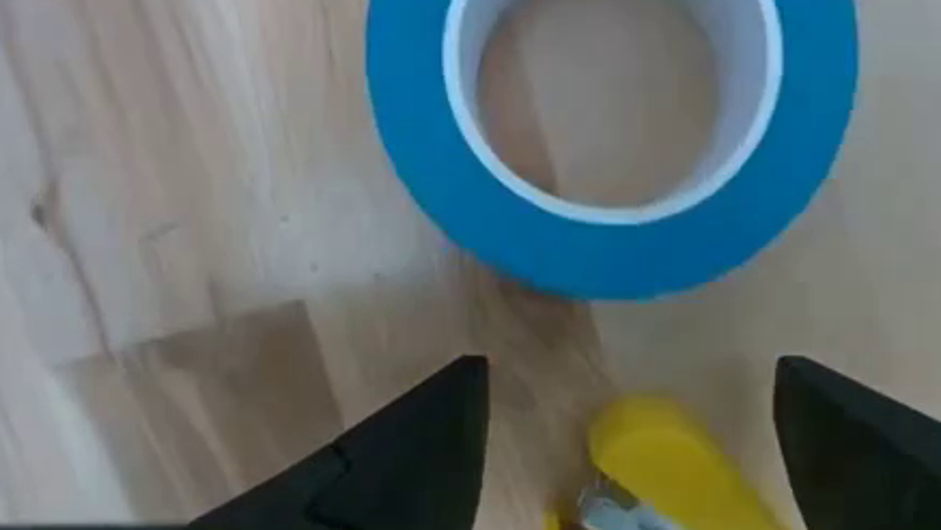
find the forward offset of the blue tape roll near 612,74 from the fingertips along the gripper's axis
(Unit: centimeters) around 1.6cm
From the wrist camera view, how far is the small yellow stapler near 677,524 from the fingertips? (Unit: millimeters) around 21mm
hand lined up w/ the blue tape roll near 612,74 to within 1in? nope
